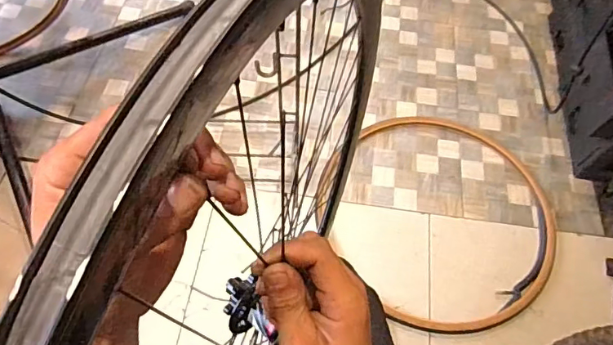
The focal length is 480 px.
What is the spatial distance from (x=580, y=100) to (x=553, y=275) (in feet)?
1.830

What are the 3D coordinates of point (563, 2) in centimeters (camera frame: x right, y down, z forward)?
(92.8, -61.1, 172.6)

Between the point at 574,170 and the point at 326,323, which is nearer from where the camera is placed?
the point at 326,323

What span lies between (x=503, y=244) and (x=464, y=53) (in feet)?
2.386

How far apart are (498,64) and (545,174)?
1.453 ft

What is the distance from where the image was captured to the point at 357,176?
4.563 feet

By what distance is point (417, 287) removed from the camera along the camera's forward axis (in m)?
1.240

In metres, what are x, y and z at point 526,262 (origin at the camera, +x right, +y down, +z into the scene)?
(0.584, 0.239, 1.266)

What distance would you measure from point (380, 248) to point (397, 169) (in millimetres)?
254

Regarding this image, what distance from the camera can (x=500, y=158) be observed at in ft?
4.834

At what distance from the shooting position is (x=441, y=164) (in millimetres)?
1444

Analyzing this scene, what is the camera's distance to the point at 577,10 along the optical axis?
1.614 meters

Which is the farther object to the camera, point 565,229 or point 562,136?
point 562,136

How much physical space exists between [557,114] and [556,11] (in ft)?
1.620

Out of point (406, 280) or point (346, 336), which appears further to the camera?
point (406, 280)

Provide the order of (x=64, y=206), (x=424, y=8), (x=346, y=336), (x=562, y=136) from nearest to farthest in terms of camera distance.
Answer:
(x=64, y=206) < (x=346, y=336) < (x=562, y=136) < (x=424, y=8)

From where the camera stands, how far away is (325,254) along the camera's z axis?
311 millimetres

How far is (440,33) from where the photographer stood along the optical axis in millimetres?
1737

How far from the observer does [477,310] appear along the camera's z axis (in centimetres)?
118.3

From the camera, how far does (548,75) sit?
1.645 metres

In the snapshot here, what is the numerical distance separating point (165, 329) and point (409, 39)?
1225 mm

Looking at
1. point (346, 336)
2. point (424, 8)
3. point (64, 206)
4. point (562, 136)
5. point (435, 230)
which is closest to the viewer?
point (64, 206)

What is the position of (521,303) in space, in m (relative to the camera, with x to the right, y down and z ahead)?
(0.542, 0.331, 1.208)
